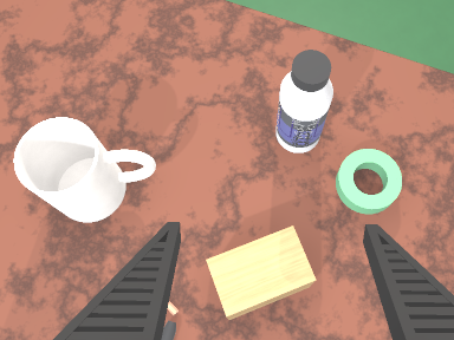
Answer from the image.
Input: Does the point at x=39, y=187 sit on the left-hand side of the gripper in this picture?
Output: yes
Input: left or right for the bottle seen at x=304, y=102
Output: right
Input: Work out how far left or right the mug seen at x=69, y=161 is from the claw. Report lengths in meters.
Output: left: 0.181
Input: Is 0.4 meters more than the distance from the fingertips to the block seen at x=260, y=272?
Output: yes
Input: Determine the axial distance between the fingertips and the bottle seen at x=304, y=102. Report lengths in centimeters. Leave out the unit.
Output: 21.6
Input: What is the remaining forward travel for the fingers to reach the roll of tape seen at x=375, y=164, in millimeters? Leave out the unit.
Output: 258
